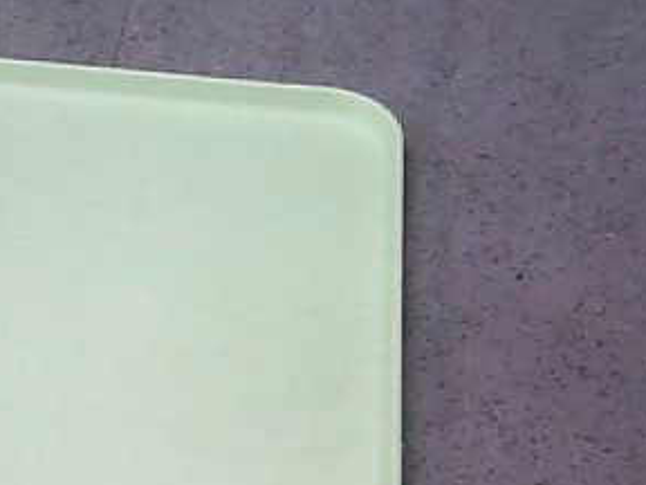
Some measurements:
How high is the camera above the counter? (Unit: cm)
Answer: 30.0 cm
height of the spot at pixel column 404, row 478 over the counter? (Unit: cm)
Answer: 0.0 cm
